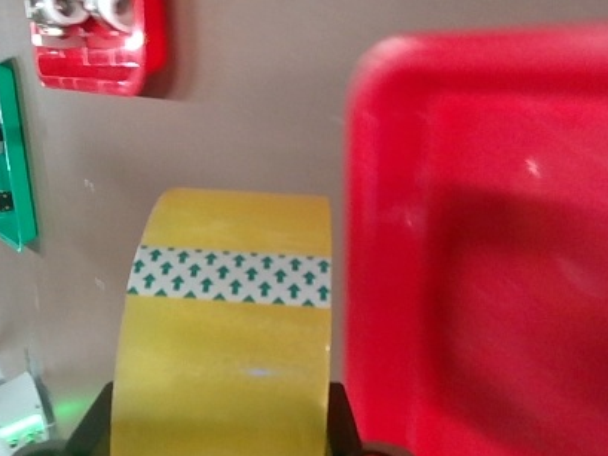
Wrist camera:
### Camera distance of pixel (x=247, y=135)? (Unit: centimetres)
About 39.0 centimetres

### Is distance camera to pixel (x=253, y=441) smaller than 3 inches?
No

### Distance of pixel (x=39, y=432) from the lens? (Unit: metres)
About 1.125 metres

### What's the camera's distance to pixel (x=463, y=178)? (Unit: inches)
About 10.2 inches

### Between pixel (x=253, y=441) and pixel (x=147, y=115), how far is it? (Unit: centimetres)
About 42.8 centimetres

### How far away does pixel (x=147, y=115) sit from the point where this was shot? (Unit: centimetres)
About 51.0 centimetres

